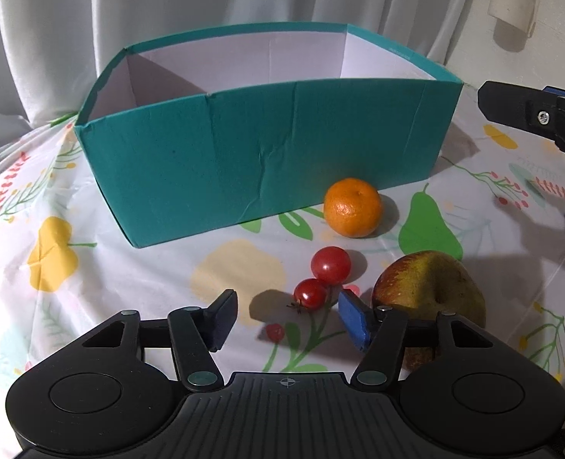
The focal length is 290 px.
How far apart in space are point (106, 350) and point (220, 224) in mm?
153

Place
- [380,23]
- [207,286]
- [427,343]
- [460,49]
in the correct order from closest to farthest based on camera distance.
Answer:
1. [427,343]
2. [207,286]
3. [380,23]
4. [460,49]

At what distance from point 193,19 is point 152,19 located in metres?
0.064

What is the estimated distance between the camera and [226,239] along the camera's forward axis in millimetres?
210

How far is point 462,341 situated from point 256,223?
0.170 m

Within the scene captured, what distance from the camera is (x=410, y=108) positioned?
0.608 ft

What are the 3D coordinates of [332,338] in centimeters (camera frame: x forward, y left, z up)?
(16.4, -3.0, -6.6)

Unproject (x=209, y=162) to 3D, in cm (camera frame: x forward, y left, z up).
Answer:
(16.6, 4.4, 4.0)

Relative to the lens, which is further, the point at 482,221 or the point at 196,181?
the point at 482,221

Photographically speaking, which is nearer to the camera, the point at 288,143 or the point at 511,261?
the point at 288,143

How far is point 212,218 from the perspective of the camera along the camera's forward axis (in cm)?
20.4

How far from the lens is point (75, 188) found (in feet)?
0.793

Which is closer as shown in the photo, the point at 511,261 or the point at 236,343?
the point at 236,343

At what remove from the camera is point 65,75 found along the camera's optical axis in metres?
0.287

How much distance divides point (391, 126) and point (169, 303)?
0.201 m

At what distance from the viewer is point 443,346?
0.225 ft

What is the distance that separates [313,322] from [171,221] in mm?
117

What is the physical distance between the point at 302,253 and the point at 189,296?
0.278ft

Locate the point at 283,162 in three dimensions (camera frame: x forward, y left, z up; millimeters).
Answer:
(187, 0, 45)

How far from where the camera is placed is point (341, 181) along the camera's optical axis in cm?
21.0

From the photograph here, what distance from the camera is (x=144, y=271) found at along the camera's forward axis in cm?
18.9

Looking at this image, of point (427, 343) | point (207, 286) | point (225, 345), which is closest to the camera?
point (427, 343)

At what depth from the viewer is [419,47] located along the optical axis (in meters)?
0.500
